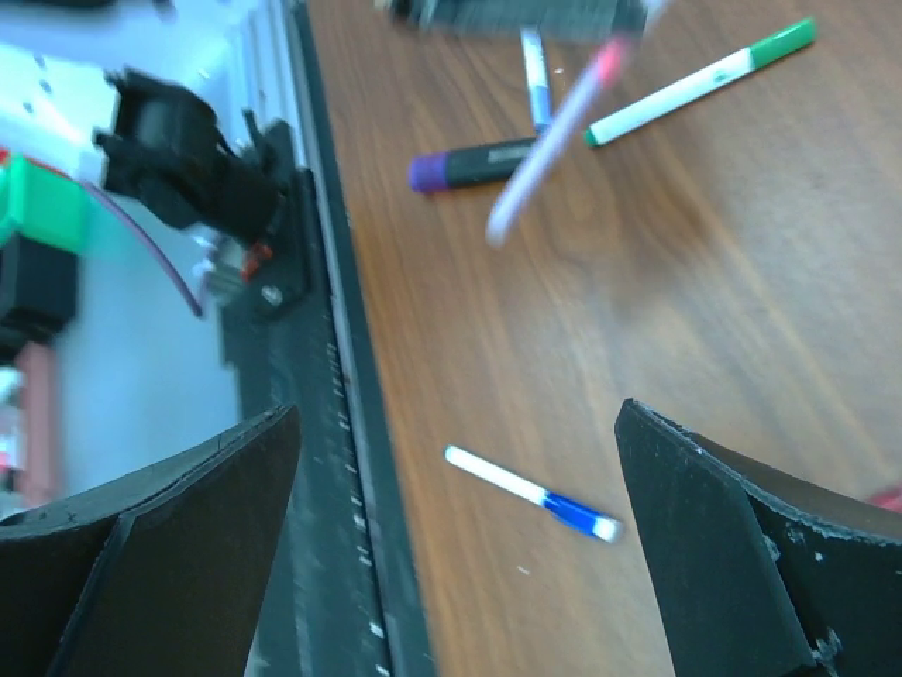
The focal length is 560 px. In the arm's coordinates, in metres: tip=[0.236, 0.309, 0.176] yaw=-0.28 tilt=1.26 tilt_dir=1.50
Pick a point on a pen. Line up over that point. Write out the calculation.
Pen: pixel (578, 515)
Spot straight below the gripper: (638, 468)
Offset right in the picture ≈ -0.029 m
Offset up in the picture ≈ -0.023 m
Picture right, in the arm's axes = (cos(yaw), sin(yaw)) = (cos(-0.28), sin(-0.28)) = (0.961, -0.276)
Picture up, in the arm's axes = (-sin(yaw), cos(yaw)) = (0.276, 0.961)
Move = offset right × picture right + offset up × picture up = -0.029 × (0.961, -0.276) + (-0.023) × (0.276, 0.961) = (-0.034, -0.014) m
Target = tip + move = (0.236, 0.309) + (-0.034, -0.014) = (0.202, 0.295) m
Length of the move = √((-0.034)² + (-0.014)²) = 0.037 m
Already lined up (within 0.02 m)? 0.037 ≥ 0.02, so no
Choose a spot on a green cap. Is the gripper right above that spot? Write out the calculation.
Green cap: pixel (799, 34)
Spot straight below the gripper: (638, 468)
Offset right in the picture ≈ 0.107 m
Offset up in the picture ≈ 0.207 m
Picture right, in the arm's axes = (cos(yaw), sin(yaw)) = (cos(-0.28), sin(-0.28)) = (0.961, -0.276)
Picture up, in the arm's axes = (-sin(yaw), cos(yaw)) = (0.276, 0.961)
Move = offset right × picture right + offset up × picture up = 0.107 × (0.961, -0.276) + 0.207 × (0.276, 0.961) = (0.160, 0.169) m
Target = tip + move = (0.236, 0.309) + (0.160, 0.169) = (0.396, 0.478) m
Length of the move = √(0.160² + 0.169²) = 0.233 m
Lined up (within 0.02 m)? 0.233 ≥ 0.02, so no
